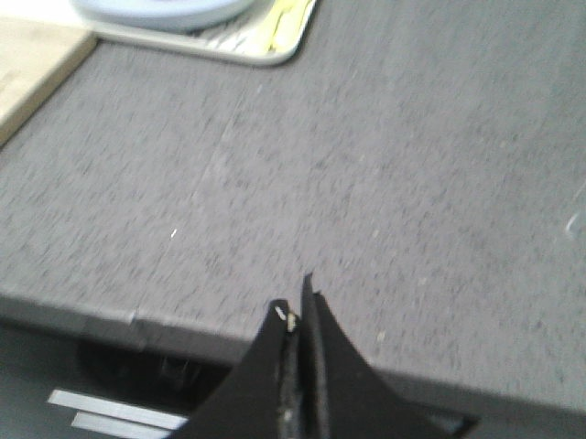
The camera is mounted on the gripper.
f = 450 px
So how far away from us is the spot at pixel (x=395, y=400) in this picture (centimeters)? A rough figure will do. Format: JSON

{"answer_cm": 7}

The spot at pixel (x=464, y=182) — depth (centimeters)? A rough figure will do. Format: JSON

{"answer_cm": 34}

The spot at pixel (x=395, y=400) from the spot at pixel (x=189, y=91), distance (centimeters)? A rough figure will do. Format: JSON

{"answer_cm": 37}

